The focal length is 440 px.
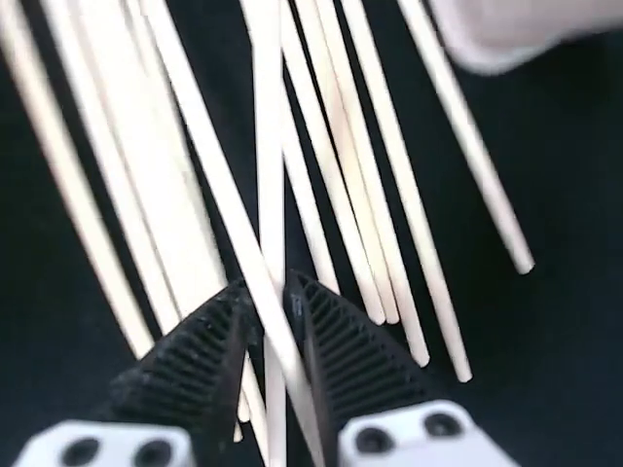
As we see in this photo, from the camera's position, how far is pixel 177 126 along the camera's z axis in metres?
0.131

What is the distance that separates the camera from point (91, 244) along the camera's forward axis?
0.134 metres

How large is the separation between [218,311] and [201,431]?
1.45 inches

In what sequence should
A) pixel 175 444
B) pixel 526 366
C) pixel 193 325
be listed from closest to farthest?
pixel 175 444 → pixel 193 325 → pixel 526 366

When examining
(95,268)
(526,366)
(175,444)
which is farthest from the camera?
(526,366)

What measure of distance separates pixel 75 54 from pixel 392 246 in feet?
0.364

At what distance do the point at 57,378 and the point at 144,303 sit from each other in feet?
0.121

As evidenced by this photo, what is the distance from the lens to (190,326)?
105 mm

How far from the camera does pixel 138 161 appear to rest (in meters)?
0.131

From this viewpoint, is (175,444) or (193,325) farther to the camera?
(193,325)

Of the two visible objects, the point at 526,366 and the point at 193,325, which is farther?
the point at 526,366

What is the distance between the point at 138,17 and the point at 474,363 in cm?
16.0

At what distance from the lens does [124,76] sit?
0.412ft

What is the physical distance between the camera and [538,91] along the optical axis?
0.490ft

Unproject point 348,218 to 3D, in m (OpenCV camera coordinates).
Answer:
(0.014, -0.003, 0.145)

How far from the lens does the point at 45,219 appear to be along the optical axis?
13.0cm

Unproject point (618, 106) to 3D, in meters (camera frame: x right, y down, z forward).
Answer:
(0.110, -0.043, 0.156)

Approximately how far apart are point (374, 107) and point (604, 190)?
93 millimetres

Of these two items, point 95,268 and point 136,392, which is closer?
point 136,392

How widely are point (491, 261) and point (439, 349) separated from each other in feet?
0.122

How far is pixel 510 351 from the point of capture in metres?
0.168

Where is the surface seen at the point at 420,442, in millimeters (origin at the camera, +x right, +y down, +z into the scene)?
(19, 35, 72)

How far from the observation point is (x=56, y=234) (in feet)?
0.432
